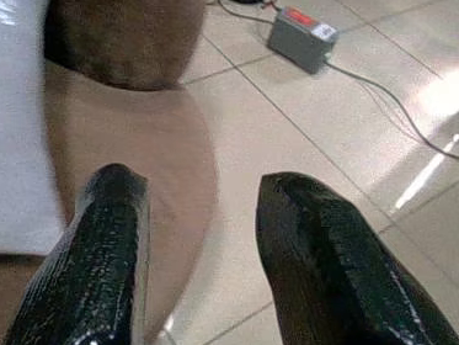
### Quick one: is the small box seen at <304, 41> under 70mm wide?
No

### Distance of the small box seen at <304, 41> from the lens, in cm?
Around 138.7cm

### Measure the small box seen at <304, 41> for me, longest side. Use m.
Around 0.174m

